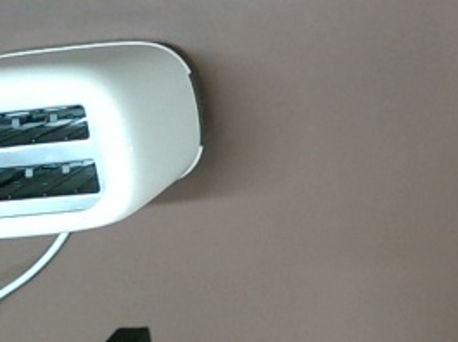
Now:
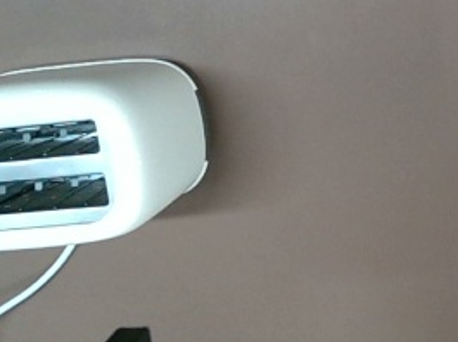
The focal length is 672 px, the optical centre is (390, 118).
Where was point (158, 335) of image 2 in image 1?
[156, 327]
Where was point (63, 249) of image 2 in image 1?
[55, 237]
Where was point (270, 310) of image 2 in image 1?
[268, 296]
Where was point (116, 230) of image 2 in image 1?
[109, 217]
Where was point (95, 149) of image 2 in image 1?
[85, 135]
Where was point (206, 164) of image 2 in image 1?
[201, 150]
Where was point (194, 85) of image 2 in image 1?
[187, 68]
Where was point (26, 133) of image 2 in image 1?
[15, 119]
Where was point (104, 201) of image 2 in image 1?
[95, 188]
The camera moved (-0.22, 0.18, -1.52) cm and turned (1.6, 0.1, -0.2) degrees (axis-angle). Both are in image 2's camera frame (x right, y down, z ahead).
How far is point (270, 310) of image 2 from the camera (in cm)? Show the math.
Match in image 1: (268, 296)
Lens distortion: small
Without the rotation = (268, 296) rotated by (-1.6, -0.1, 0.2) degrees = (265, 316)
Disparity in y = 316 − 310 = 6 px, too small to triangulate
Depth by eye ≈ 68.8 cm
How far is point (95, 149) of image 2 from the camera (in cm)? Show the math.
Match in image 1: (85, 135)
Lens distortion: small
Without the rotation = (85, 135) rotated by (-1.6, -0.1, 0.2) degrees = (83, 153)
Disparity in x = 83 − 95 = -12 px
Pixels from centre = 83 − 390 = -307 px
Depth = (focal length × move right − pixels from centre × move ahead) / disparity = (672 × (-0.22) − (-307) × (-1.52)) / (-12) = (-147.84 − 466.64) / (-12) = -614.48 / (-12) = 51.2 cm
